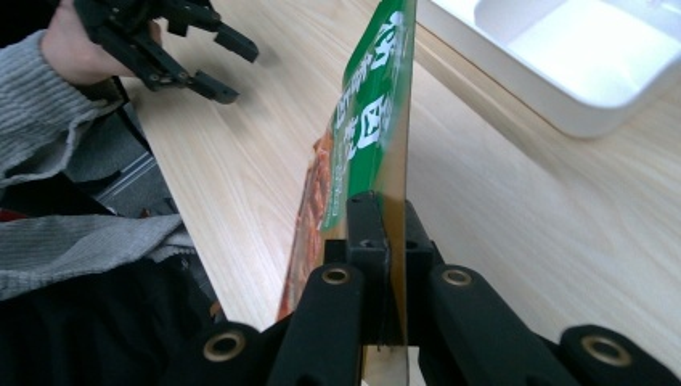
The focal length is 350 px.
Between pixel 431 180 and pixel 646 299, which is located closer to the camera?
pixel 646 299

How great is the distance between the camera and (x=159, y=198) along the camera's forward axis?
3.976ft

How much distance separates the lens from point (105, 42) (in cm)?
27.4

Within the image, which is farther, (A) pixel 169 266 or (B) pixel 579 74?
(A) pixel 169 266

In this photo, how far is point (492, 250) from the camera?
0.232 metres

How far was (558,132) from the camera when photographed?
249mm

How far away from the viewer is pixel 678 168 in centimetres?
21.8

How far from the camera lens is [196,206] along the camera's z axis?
32.4 centimetres

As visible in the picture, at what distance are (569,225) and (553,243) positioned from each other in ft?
0.052

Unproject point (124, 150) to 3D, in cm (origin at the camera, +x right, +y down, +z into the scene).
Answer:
(-85.2, -16.7, 137.1)

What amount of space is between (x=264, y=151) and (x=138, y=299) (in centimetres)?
20.4

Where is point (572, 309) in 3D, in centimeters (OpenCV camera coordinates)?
(13.8, 7.0, 20.6)

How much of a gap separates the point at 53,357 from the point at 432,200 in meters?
0.343

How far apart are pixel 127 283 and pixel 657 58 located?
50.2 cm

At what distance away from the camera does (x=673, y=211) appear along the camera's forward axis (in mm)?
210

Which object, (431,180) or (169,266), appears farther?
(169,266)

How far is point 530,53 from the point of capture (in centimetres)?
27.6
